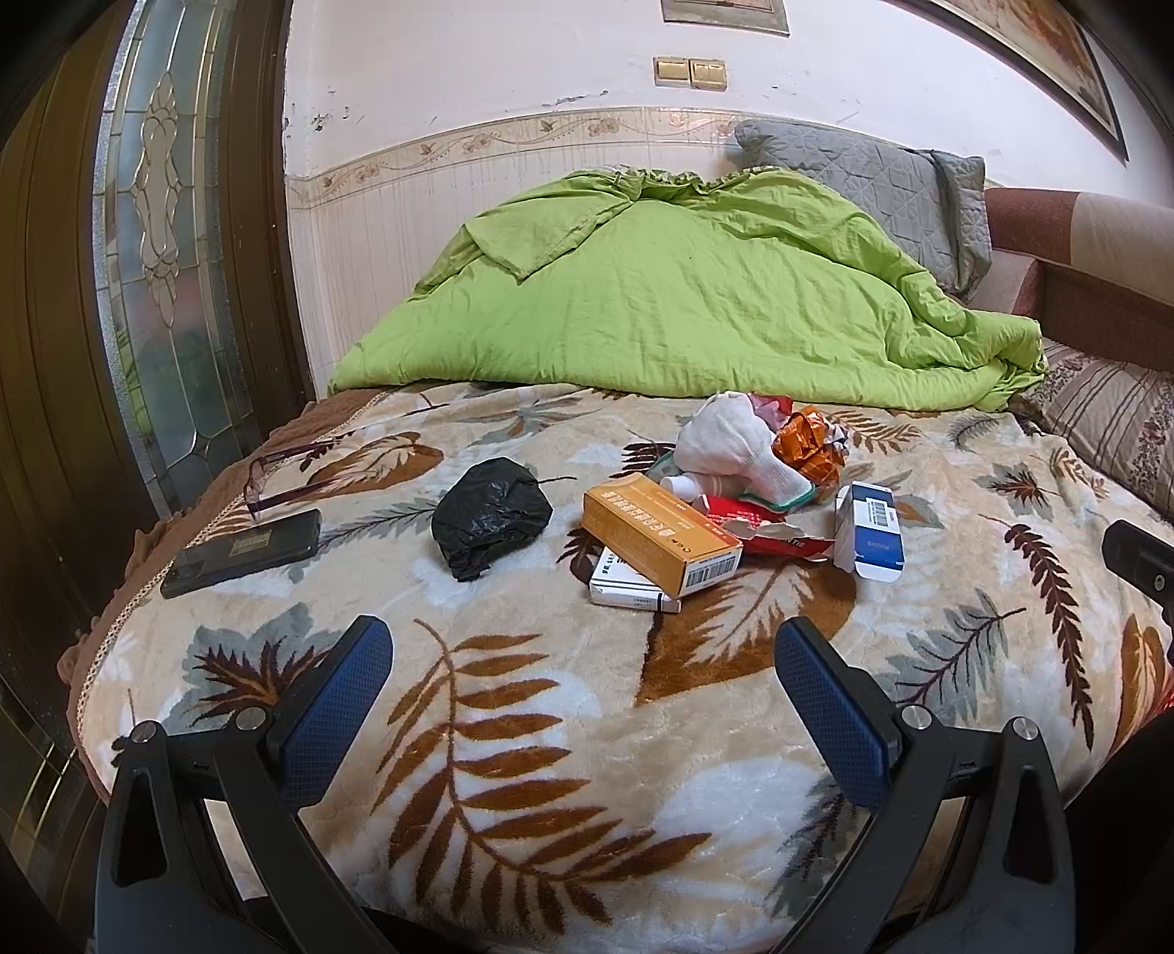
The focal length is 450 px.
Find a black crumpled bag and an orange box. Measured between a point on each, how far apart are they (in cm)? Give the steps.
Black crumpled bag: at (487, 514), depth ≈ 27.2 cm
Orange box: at (660, 531), depth ≈ 24.8 cm
Offset in the image plane ≈ 10.2 cm
Depth offset = 27.2 − 24.8 = 2.4 cm
Distance = √(offset in the image plane² + depth offset²) = √(10.2² + 2.4²) = 10.5 cm
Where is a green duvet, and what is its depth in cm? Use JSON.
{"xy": [682, 309], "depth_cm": 62.6}
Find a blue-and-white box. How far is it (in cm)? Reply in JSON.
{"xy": [869, 531], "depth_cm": 24.2}
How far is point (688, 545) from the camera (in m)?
0.23
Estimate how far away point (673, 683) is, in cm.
19.8
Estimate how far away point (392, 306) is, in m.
1.01
